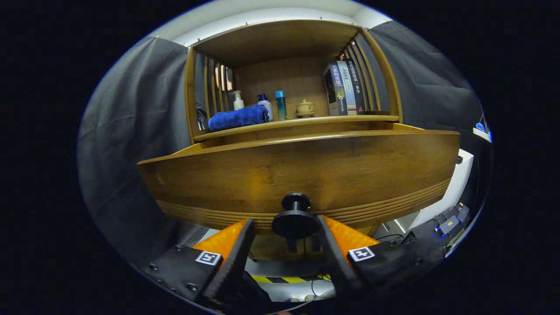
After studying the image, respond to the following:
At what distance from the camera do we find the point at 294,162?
0.129m

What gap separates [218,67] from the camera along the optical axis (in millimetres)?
422

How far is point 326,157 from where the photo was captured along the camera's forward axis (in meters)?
0.124

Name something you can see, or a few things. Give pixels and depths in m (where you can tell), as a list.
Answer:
- rolled blue towel (238, 117): 0.379 m
- drawer (297, 172): 0.132 m
- round dark knob (295, 221)
- small lidded pot (305, 108): 0.543 m
- cabinet (293, 74): 0.563 m
- pump bottle (237, 100): 0.557 m

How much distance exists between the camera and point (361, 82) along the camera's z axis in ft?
1.271

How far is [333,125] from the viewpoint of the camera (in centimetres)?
30.7

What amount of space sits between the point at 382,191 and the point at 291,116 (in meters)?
0.596

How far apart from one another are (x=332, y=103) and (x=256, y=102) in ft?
1.171

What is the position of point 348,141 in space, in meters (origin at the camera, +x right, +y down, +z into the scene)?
(0.058, -0.023, 0.117)

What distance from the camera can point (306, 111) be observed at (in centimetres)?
55.0

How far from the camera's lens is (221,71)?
46.7cm

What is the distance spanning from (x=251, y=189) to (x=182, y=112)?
1216 mm

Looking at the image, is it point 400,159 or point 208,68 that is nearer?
point 400,159

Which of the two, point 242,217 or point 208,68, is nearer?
point 242,217

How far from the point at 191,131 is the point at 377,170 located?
0.417 m

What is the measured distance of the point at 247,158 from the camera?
5.19 inches

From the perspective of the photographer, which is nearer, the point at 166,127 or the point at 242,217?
the point at 242,217

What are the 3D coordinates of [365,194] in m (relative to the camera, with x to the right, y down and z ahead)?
(0.089, 0.039, 0.135)
